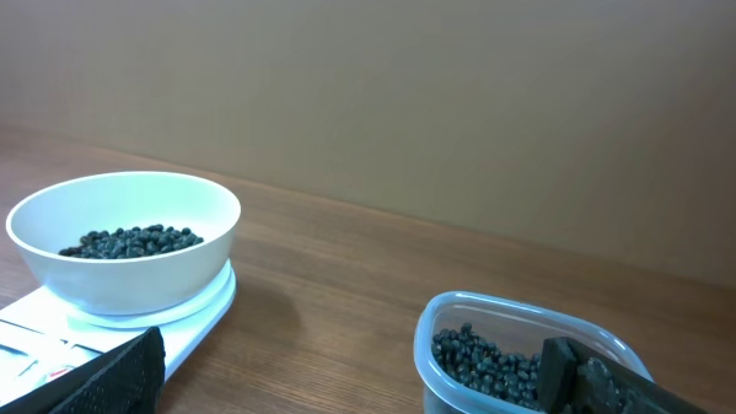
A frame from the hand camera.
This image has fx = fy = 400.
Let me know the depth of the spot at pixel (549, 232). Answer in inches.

23.4 inches

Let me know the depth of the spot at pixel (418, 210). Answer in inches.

24.7 inches

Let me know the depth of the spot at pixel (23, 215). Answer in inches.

11.7 inches

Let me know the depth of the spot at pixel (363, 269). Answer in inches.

18.9 inches

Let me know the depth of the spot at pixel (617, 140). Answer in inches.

20.8 inches

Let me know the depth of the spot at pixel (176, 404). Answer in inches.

11.1 inches

